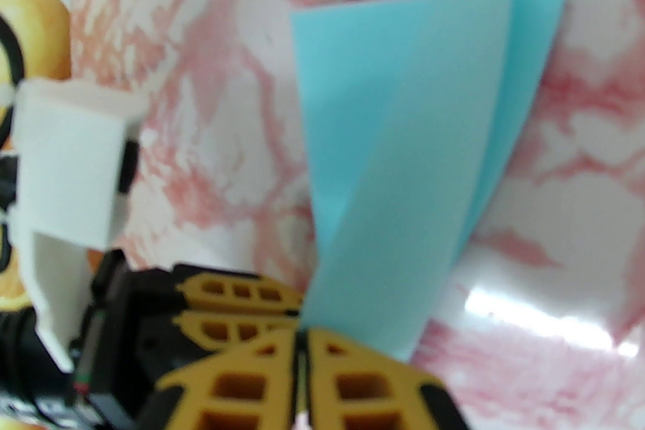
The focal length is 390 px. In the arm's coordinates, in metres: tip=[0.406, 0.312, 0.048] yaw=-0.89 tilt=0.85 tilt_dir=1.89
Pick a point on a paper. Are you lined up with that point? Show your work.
Paper: pixel (406, 155)
Spot straight below the gripper: (411, 288)
Offset right in the picture ≈ 0.013 m
Offset up in the picture ≈ 0.051 m
Picture right, in the arm's axes = (cos(yaw), sin(yaw)) = (cos(-0.89), sin(-0.89)) = (0.629, -0.777)
Picture up, in the arm's axes = (-sin(yaw), cos(yaw)) = (0.777, 0.629)
Move = offset right × picture right + offset up × picture up = 0.013 × (0.629, -0.777) + 0.051 × (0.777, 0.629) = (0.048, 0.022) m
Goal = tip + move = (0.406, 0.312) + (0.048, 0.022) = (0.454, 0.334) m
Distance to move = √(0.048² + 0.022²) = 0.053 m
Lined up (within 0.02 m)? 0.053 ≥ 0.02, so no
